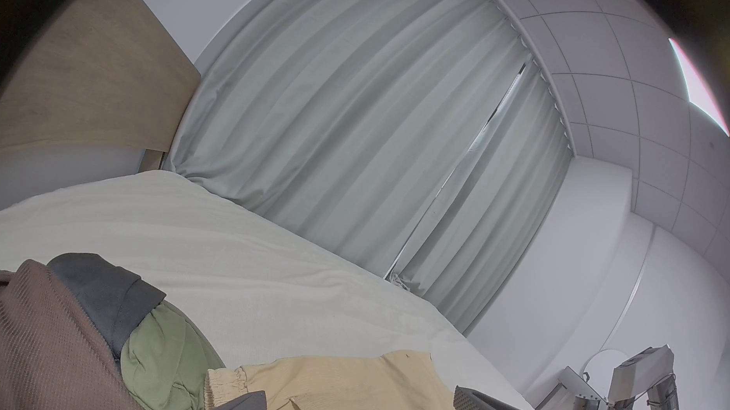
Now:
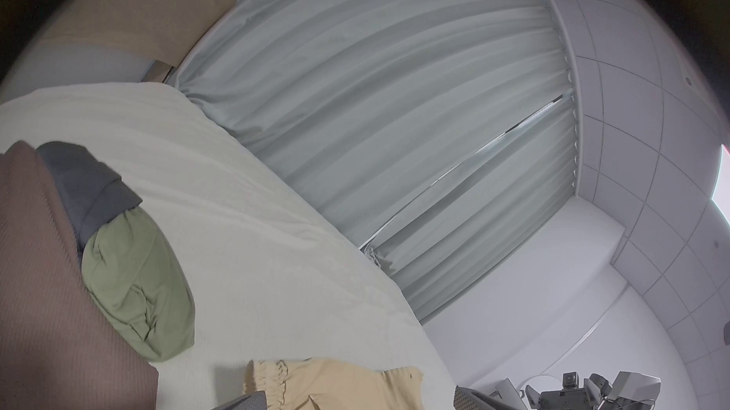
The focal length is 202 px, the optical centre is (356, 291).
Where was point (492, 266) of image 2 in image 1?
[520, 256]
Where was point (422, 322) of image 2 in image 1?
[465, 334]
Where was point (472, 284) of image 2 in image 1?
[505, 280]
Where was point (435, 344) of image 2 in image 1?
[485, 352]
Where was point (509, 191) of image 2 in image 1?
[512, 177]
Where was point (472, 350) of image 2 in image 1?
[524, 347]
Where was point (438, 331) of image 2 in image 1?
[484, 338]
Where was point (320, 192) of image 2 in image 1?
[333, 235]
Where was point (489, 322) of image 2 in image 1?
[533, 314]
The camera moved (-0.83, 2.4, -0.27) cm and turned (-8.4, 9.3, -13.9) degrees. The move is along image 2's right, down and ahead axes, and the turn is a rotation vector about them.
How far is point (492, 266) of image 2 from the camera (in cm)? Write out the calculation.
In image 1: (520, 256)
Lens distortion: too large to triangulate
Estimated depth ≈ 196.0 cm
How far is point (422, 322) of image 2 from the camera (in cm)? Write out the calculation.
In image 1: (465, 334)
Lens distortion: too large to triangulate
Estimated depth ≈ 224.3 cm
